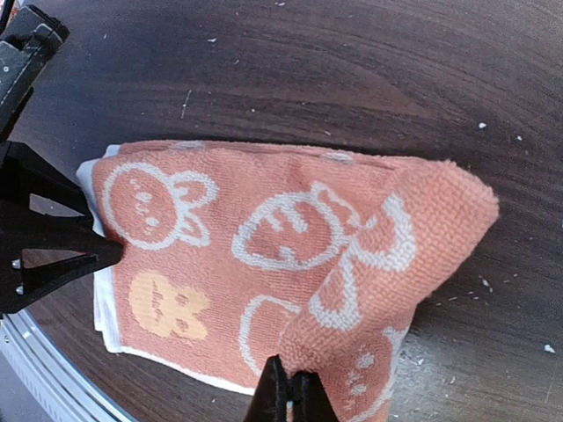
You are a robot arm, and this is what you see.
Quick check: how far is the spot at (x=307, y=390) from the spot at (x=413, y=224) in millimeters? -> Approximately 54 mm.
Give me the range from the camera to the spot at (x=193, y=96). (Unit: millimeters) -> I'd estimate 163 mm.
how far away is the spot at (x=401, y=76) from the camera in this shot
(Unit: millimeters) -> Approximately 130 mm.
What's the range from the camera to the spot at (x=307, y=390) in millimeters? -> 69 mm.
Where along the depth axis is the spot at (x=413, y=224), counting from the camera in millimeters? -> About 78 mm.
Give me the depth of the spot at (x=148, y=258). (Unit: millimeters) -> Roughly 151 mm.
What depth does the camera see the spot at (x=230, y=331) at in millimeters? -> It's about 139 mm away.
